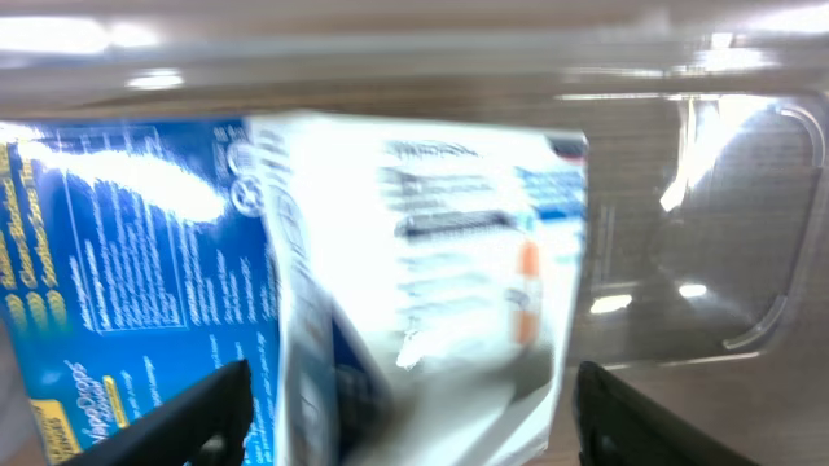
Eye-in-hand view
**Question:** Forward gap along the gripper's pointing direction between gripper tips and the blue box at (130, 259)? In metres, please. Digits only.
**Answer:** 0.028

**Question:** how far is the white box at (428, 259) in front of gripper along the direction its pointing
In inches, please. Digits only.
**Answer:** 1.0

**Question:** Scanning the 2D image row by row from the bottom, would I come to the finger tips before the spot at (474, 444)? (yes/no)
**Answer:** no

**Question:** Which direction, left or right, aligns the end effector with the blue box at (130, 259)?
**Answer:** left

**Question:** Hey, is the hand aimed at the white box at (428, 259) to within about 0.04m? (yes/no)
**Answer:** yes

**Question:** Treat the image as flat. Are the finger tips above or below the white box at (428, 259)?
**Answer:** below

